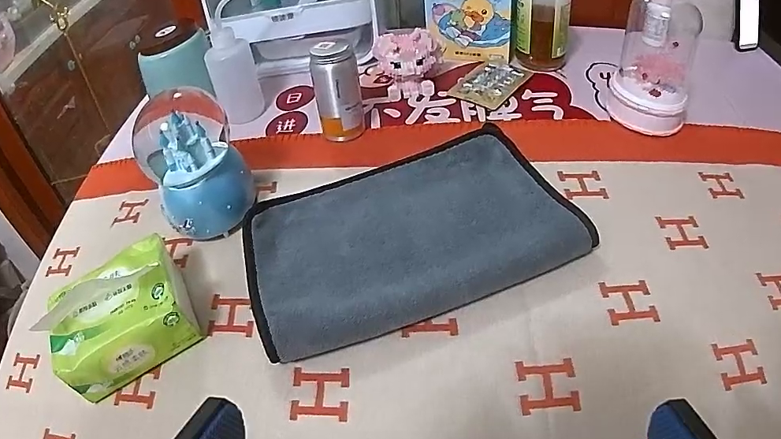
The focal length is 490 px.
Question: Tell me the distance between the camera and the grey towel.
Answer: 0.43 m.

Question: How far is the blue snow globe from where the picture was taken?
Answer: 0.40 m.

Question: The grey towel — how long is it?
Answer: 0.29 m.

